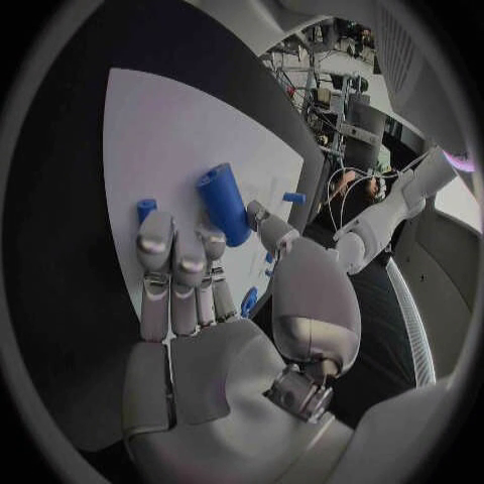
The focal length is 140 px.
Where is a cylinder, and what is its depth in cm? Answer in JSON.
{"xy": [217, 189], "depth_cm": 10.9}
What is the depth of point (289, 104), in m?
0.18
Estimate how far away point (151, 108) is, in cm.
6.5
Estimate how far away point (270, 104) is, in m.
0.15
